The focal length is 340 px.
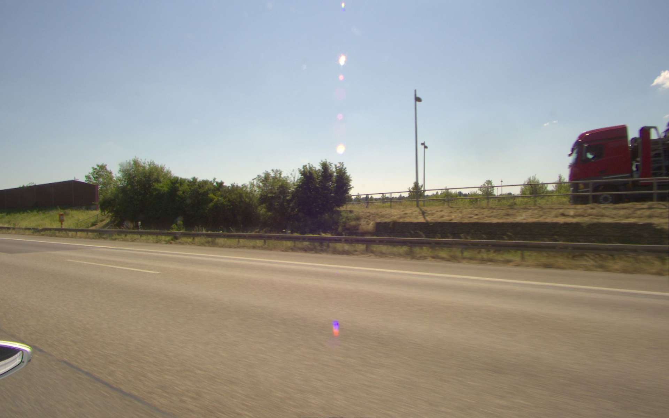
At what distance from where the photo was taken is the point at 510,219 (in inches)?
587

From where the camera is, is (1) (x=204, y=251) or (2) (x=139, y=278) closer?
(2) (x=139, y=278)

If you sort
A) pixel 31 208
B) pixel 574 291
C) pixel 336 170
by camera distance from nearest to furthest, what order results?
pixel 574 291 < pixel 336 170 < pixel 31 208

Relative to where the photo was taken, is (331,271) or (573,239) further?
(573,239)

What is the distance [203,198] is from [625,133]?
25.3 m

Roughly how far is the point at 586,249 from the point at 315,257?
9084mm

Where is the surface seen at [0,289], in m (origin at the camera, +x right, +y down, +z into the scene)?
(-7.15, 1.53, 7.31)

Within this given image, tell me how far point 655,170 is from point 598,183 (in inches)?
83.7

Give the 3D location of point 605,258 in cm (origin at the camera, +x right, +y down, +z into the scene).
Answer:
(998, 154, 1260)

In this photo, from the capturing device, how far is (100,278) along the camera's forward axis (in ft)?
28.6

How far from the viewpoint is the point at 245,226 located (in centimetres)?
2403

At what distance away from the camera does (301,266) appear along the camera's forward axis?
11.0m

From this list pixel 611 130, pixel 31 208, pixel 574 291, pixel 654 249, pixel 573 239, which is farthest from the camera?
pixel 31 208

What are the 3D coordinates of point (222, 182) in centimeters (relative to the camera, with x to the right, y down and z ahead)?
(-877, -251, 2667)

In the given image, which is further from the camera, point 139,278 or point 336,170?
point 336,170

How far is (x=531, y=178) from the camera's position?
4408 centimetres

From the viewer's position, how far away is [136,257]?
13.3 meters

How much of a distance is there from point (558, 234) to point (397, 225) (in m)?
6.77

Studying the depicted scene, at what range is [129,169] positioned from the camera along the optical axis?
105 ft

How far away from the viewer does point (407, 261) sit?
12.5 m

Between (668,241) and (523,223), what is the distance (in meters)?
4.40

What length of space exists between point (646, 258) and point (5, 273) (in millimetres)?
18370

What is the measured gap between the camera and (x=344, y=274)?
31.0ft
